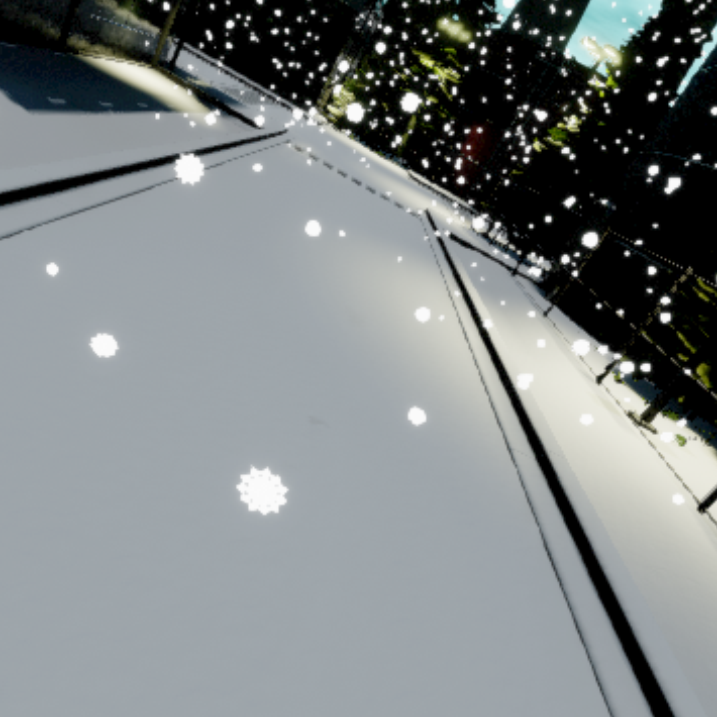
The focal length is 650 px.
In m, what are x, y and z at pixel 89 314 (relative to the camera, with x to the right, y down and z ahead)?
(-2.61, -0.43, 6.04)

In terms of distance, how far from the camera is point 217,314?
7696mm

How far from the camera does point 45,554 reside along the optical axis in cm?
348

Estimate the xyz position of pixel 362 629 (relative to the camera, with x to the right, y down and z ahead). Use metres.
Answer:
(0.01, 1.83, 4.38)

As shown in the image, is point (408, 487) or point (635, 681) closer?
point (635, 681)

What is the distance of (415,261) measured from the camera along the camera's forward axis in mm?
18133

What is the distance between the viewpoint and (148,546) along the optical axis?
12.9ft

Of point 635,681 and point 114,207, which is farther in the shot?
point 114,207

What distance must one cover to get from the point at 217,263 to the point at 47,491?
5.87m

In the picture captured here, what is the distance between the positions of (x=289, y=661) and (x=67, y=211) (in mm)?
6303

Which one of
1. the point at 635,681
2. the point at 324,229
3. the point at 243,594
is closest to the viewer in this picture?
the point at 243,594

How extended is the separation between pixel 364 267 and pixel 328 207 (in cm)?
509

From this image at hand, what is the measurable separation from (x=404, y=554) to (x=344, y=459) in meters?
1.20

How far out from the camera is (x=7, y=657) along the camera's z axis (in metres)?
2.87

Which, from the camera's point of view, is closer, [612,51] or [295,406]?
[295,406]

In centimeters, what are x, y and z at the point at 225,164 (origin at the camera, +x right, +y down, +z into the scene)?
(-340, -489, 1609)

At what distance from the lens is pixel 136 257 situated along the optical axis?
7867 millimetres

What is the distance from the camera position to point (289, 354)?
7.81m

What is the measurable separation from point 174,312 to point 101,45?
17.2 m

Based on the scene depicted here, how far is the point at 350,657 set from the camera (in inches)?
161

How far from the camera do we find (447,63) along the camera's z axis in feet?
168

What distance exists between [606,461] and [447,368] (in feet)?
9.84

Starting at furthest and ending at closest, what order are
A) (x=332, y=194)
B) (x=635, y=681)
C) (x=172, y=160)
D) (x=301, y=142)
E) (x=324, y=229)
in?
1. (x=301, y=142)
2. (x=332, y=194)
3. (x=324, y=229)
4. (x=172, y=160)
5. (x=635, y=681)
